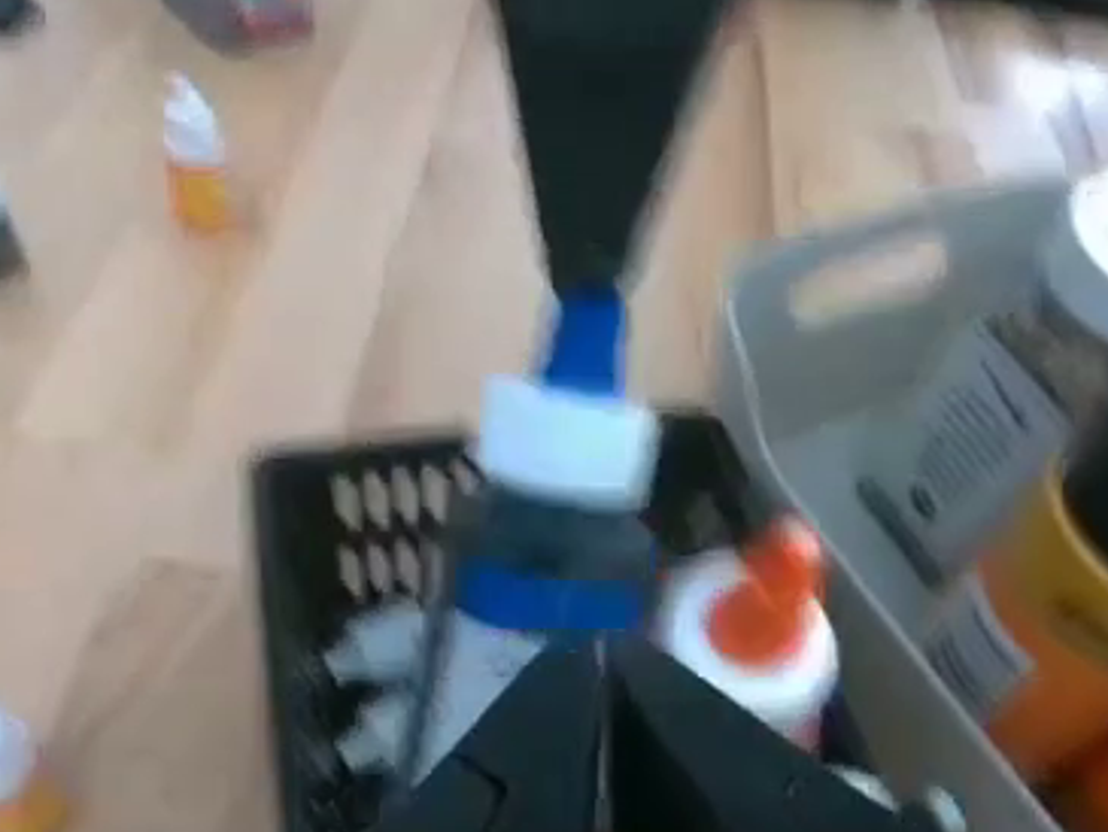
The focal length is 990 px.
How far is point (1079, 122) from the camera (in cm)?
45.2
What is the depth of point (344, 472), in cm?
22.7
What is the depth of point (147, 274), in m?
0.327
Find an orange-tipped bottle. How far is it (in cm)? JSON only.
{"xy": [742, 620], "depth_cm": 15.0}
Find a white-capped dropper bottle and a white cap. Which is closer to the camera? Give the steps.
White-capped dropper bottle: at (195, 141), depth ≈ 31.8 cm
White cap: at (566, 444), depth ≈ 14.7 cm
Depths: 14.7 < 31.8
Closer to the camera: white cap
